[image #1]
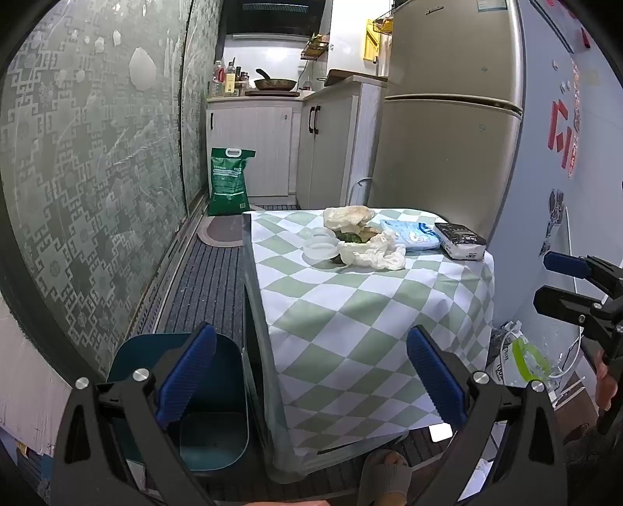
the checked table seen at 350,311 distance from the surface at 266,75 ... 158.4cm.
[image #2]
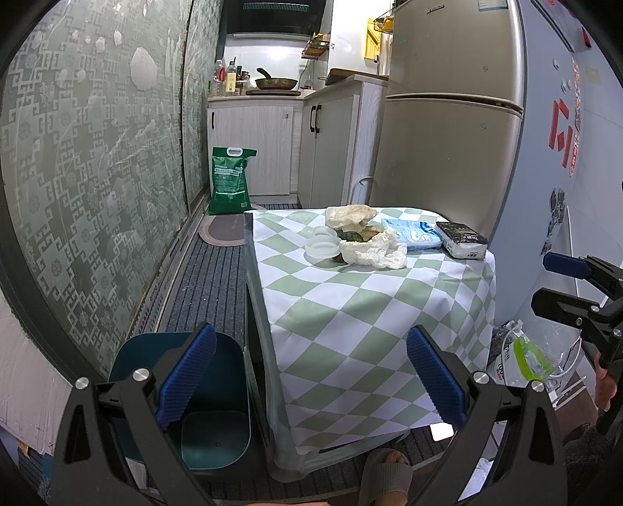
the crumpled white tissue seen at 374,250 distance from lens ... 23.8cm.
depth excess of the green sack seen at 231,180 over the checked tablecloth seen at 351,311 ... 114.8cm.
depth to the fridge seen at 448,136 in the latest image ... 32.0cm.
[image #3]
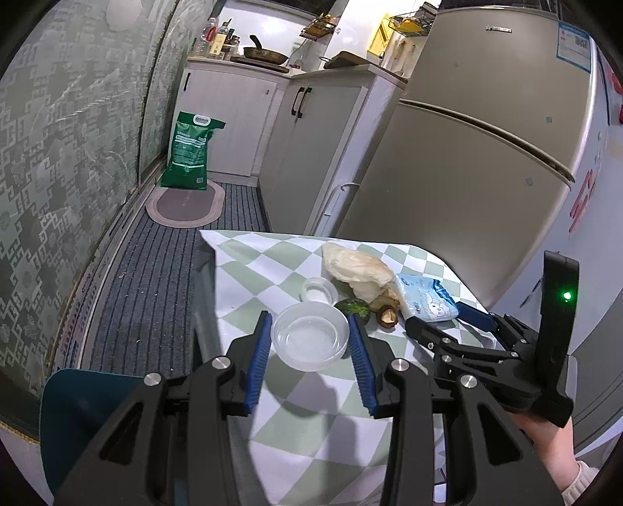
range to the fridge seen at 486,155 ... 24.9cm.
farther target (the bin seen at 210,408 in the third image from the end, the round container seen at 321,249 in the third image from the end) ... The bin.
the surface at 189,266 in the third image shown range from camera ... 75.3cm.
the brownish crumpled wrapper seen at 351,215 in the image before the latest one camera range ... 28.0cm.
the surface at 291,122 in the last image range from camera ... 91.1cm.
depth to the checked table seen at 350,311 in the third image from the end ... 17.7cm.
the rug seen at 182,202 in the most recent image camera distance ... 103.1cm.
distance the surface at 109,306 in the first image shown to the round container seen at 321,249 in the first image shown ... 49.6cm.
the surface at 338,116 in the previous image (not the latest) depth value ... 68.7cm.
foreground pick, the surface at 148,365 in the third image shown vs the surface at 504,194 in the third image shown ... The surface at 504,194 in the third image shown.
